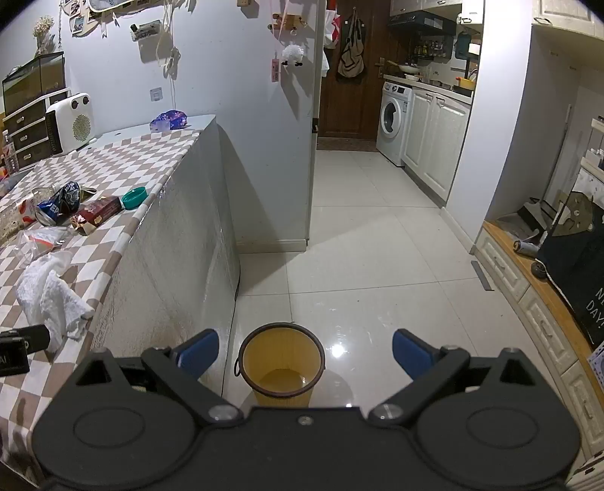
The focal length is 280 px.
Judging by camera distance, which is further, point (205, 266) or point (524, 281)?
point (524, 281)

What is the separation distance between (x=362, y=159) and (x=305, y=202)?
165.7 cm

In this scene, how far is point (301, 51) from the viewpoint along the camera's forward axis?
840mm

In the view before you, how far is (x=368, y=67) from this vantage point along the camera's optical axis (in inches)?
101.68

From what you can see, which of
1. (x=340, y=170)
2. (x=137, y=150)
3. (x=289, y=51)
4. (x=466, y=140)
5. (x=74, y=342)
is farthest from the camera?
(x=340, y=170)

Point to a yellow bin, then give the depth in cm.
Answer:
(282, 365), 98.6 cm

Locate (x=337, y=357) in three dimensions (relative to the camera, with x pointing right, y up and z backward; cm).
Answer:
(11.5, -37.5, -106.9)

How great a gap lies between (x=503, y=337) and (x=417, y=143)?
176.6cm

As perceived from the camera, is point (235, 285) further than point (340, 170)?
No

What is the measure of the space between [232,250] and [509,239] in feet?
4.929

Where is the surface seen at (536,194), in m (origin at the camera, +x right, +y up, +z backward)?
(1.466, 0.440, -1.323)

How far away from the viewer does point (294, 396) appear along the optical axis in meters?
0.709

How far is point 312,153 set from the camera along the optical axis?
3.966ft

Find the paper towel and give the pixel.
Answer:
[49, 295]

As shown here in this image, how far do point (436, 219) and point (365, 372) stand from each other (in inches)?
53.73

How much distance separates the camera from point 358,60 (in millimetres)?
2518

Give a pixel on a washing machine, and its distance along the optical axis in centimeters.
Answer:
(395,121), 245.0 centimeters

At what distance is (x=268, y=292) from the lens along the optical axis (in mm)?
1313

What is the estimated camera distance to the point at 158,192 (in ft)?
1.455

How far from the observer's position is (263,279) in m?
1.369
